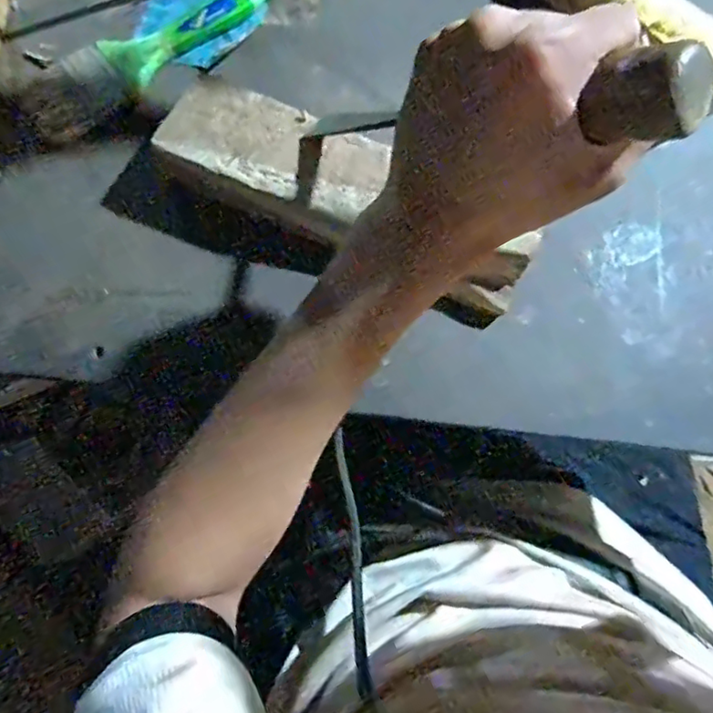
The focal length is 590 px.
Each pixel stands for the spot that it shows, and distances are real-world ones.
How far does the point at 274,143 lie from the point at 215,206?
0.055 meters

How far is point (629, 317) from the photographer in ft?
1.252

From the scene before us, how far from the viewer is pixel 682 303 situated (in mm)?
386

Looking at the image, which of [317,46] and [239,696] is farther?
[317,46]

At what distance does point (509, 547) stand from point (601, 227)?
8.91 inches

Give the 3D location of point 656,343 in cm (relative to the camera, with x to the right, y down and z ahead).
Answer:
(18.7, -0.9, 37.8)

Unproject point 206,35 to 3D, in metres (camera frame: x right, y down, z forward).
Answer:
(-0.113, -0.242, 0.428)

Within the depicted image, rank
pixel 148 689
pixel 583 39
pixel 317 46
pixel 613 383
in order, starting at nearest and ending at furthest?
pixel 583 39
pixel 148 689
pixel 613 383
pixel 317 46

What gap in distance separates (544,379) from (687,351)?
9.2 cm

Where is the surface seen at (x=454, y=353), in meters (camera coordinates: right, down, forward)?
(0.061, -0.003, 0.371)

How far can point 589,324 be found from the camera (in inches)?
14.88

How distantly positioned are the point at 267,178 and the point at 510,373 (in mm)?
193

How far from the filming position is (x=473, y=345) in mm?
372

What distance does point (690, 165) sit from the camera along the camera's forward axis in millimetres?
419

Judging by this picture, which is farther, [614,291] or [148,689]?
[614,291]

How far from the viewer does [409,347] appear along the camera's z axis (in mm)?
370

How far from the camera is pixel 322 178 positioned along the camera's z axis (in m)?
0.363

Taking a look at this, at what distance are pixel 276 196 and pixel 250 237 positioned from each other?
0.033 meters

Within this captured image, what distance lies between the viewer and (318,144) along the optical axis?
368 mm

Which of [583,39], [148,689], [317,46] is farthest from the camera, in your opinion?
[317,46]

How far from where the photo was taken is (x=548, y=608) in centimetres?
38.6

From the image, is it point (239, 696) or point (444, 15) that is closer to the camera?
point (239, 696)

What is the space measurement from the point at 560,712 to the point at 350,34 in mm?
462
